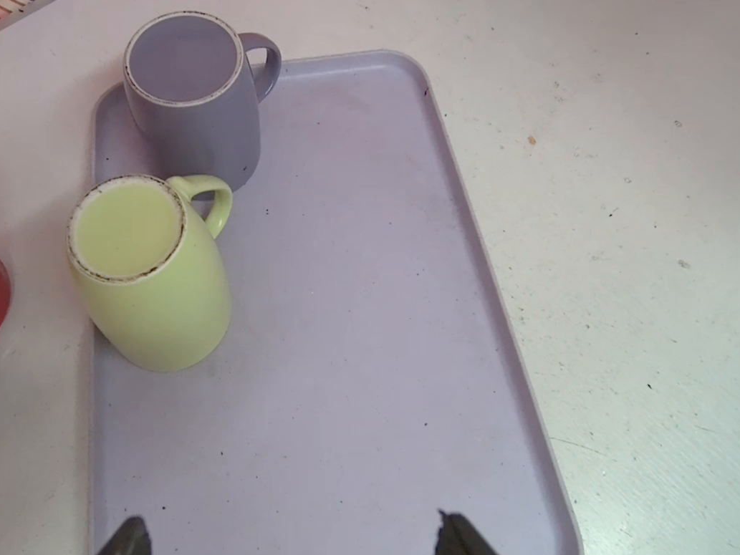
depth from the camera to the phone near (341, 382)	not in view
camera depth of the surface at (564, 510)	29.9 centimetres
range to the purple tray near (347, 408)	30.5 centimetres
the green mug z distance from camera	22.1 centimetres
